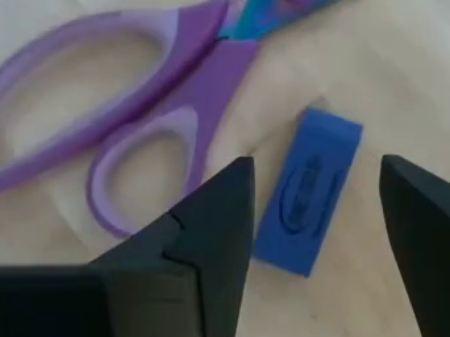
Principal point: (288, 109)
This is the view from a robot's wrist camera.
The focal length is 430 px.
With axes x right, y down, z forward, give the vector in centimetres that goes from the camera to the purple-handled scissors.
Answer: [-3.7, -0.9, 13.7]
